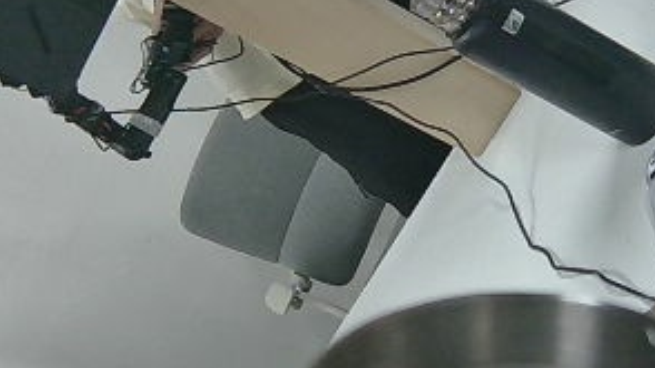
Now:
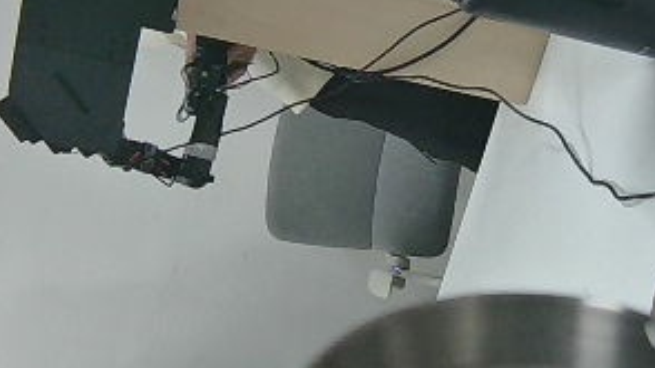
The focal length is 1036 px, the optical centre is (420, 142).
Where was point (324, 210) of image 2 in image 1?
[240, 213]
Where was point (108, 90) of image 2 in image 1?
[74, 36]
